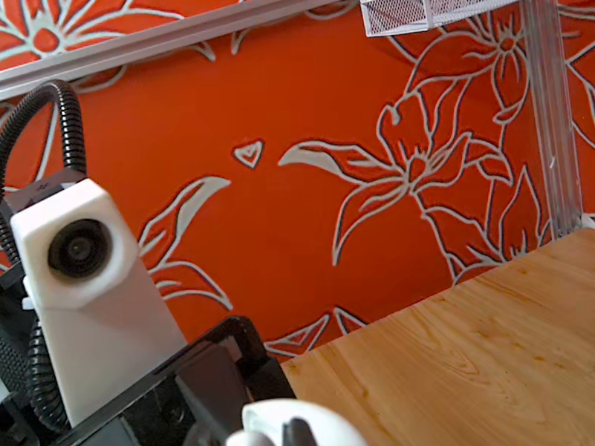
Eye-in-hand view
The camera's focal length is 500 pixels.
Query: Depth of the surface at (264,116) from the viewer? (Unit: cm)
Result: Close to 66.1 centimeters.
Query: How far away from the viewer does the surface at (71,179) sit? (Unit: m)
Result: That's 0.177 meters.
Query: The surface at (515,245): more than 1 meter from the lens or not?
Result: No.
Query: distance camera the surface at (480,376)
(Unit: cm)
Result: Its depth is about 58.8 centimeters.
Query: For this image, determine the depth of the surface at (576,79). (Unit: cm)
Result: 77.7 centimeters.
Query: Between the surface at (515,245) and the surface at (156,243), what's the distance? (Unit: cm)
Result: approx 58.3 centimeters
